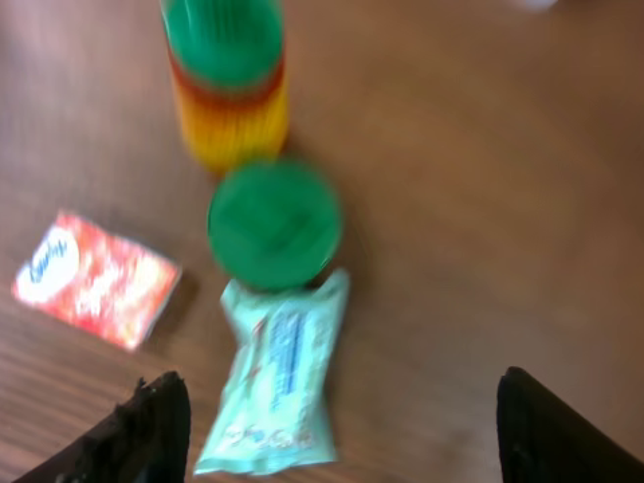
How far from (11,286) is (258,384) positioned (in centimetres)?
15.9

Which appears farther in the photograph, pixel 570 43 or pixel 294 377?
pixel 570 43

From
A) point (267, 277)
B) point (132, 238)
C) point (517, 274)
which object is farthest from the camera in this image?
point (517, 274)

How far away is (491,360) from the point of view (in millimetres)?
315

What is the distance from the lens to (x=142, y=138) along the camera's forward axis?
0.953 feet

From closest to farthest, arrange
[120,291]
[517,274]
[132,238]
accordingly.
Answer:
[120,291] < [132,238] < [517,274]

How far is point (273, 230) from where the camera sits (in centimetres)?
21.5

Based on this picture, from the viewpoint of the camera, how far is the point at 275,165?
21.7cm

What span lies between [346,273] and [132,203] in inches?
5.76

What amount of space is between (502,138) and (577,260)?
115mm

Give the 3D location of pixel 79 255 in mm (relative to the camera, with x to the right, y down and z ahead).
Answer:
(-135, 8, 253)

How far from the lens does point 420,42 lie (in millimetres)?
323

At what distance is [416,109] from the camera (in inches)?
12.56

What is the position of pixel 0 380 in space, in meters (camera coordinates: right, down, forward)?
(-0.189, 0.082, 0.269)

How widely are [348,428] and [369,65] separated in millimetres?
258

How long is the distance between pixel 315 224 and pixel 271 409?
0.421 feet

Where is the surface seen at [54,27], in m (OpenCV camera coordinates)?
(-0.169, -0.136, 0.288)

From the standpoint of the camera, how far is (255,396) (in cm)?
27.4

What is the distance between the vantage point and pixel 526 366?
31.9 cm

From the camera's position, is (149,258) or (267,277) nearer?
(267,277)

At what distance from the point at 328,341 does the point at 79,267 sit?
152 millimetres

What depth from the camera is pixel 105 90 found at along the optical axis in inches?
11.38

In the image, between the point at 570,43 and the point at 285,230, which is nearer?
the point at 285,230
